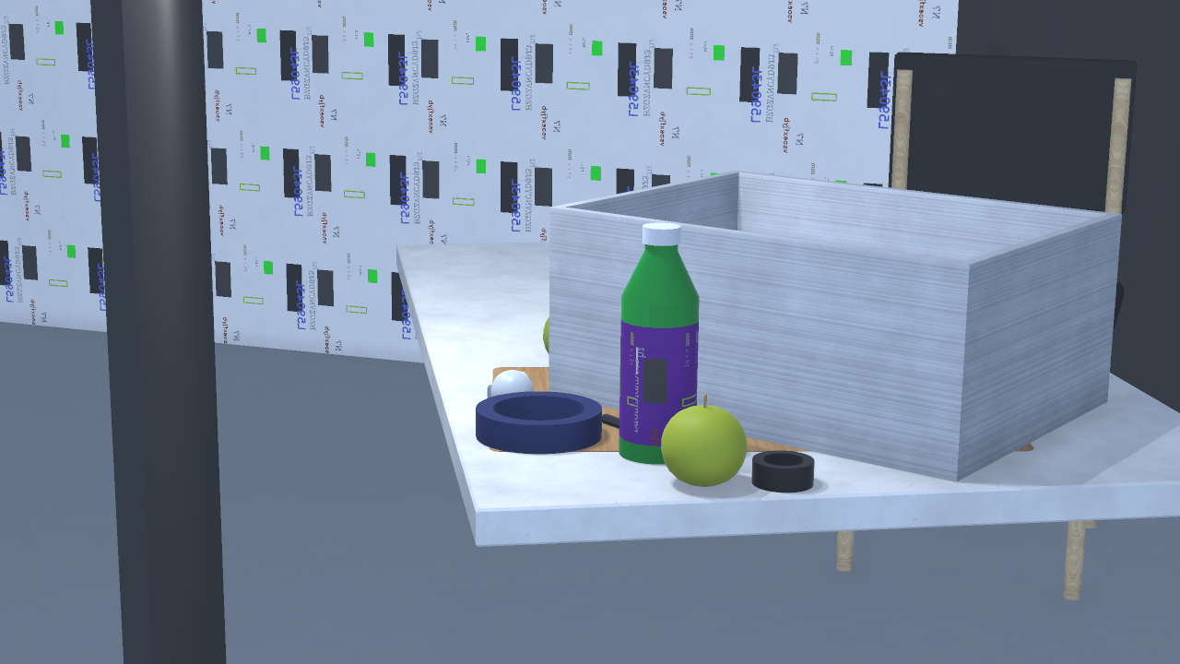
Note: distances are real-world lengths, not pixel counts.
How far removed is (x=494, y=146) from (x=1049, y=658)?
79.95 inches

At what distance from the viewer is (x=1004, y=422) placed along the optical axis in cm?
147.3

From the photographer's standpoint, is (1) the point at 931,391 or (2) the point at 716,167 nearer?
(1) the point at 931,391

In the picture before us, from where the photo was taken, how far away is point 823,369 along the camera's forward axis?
147.1 centimetres

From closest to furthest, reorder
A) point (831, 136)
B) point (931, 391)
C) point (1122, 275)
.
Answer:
point (931, 391), point (1122, 275), point (831, 136)

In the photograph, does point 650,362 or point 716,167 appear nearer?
point 650,362

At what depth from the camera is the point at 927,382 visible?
1.417 meters

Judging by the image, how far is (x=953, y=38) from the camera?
394.7cm

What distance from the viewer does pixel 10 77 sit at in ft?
15.554

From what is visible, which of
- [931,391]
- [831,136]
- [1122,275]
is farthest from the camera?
[831,136]

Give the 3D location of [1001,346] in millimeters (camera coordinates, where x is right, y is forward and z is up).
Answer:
(323, 1447, -11)

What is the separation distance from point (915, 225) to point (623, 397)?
41.4 cm

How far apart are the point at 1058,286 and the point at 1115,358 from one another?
2050 millimetres

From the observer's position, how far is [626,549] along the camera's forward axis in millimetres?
3246

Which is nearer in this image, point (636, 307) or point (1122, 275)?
point (636, 307)

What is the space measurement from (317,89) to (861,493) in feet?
10.736

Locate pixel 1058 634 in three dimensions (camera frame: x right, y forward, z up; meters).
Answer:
(0.735, 2.890, -0.473)

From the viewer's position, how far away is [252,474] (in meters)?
3.641

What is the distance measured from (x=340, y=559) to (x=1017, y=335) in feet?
6.293

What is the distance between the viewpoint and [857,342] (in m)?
1.448

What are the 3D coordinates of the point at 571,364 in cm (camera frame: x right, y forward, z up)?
(-1.7, 162.9, -2.9)

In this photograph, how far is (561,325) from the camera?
1628mm

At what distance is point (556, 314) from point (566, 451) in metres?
0.186
